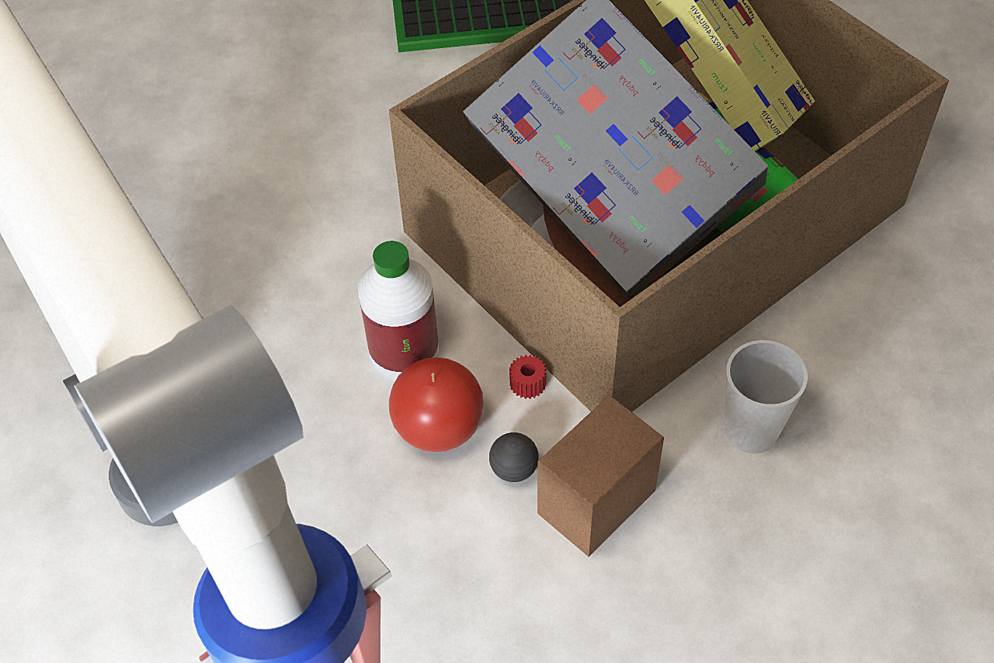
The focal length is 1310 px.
The ball at pixel x=513, y=457 — depth? (in inches)
about 43.5 inches
The box at pixel x=599, y=474 — depth? (in inches)
about 40.7 inches
The cup at pixel x=762, y=383 — depth? (in inches)
about 44.9 inches
Pixel x=877, y=170 — depth? (in inches)
about 47.0 inches
Pixel x=911, y=462 — depth? (in inches)
about 44.8 inches
Pixel x=571, y=540 — depth? (in inches)
about 43.3 inches
How much is the distance from the ball at pixel x=513, y=457 to the box at pixel x=599, y=474? (in inches)
about 3.8 inches
